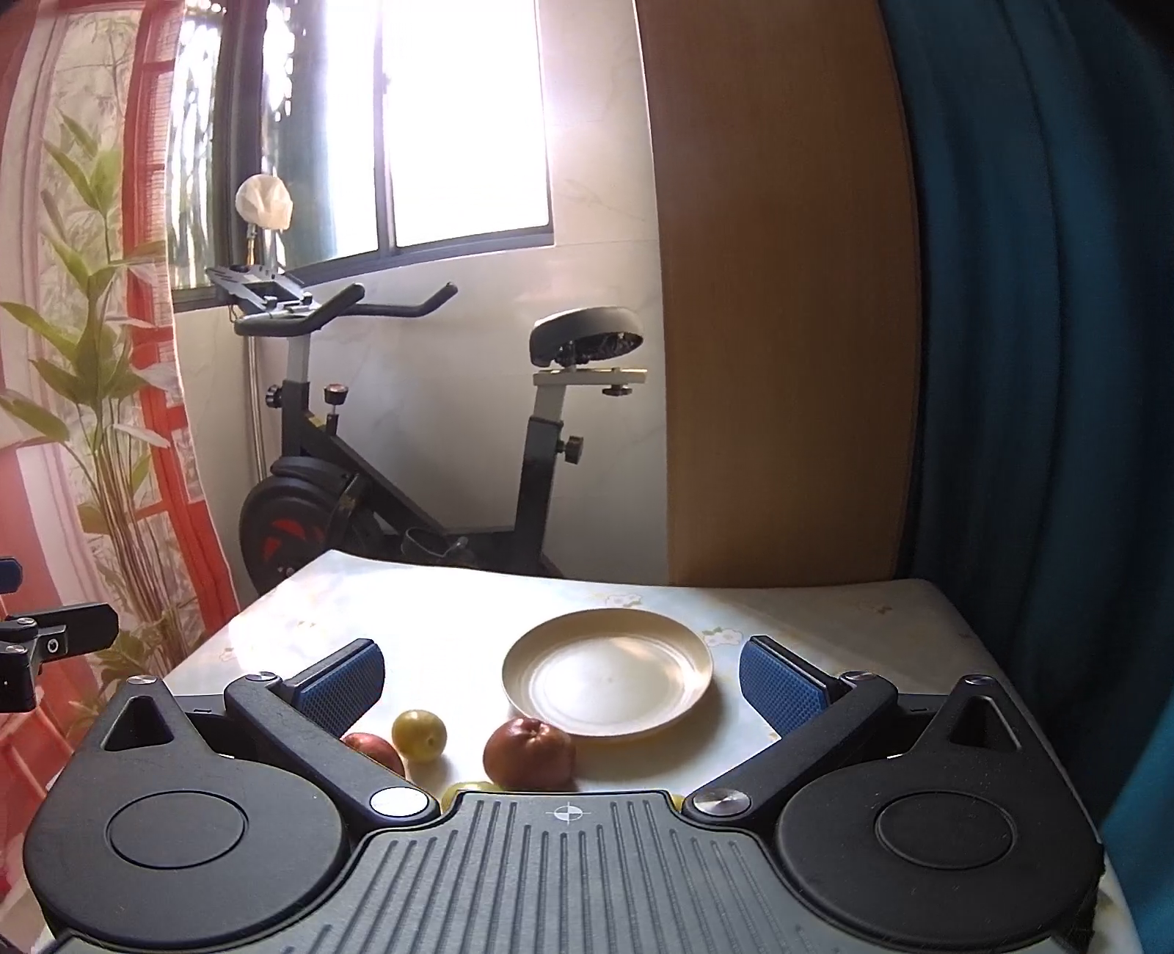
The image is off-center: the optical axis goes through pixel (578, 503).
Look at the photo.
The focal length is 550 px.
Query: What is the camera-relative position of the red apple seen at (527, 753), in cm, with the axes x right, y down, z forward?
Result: (-2.5, 16.9, 36.2)
